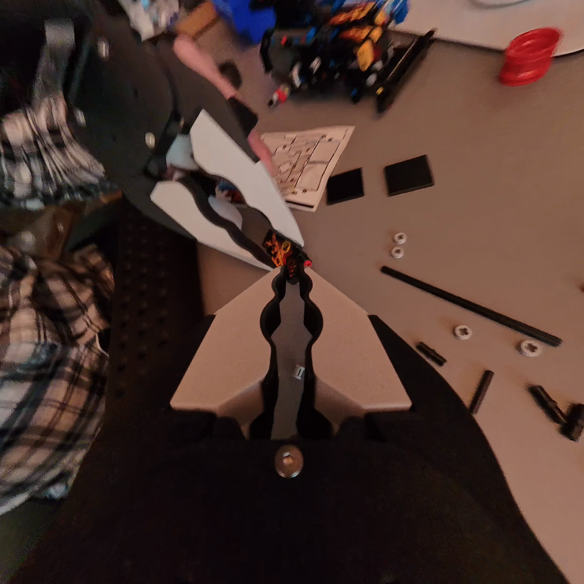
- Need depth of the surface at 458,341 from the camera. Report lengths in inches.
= 5.5
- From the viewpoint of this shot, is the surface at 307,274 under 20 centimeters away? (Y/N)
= Y
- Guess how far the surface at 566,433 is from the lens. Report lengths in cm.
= 10.7
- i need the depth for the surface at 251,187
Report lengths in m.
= 0.162
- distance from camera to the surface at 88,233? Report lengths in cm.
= 54.4
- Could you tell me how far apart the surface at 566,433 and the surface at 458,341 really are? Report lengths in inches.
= 2.1
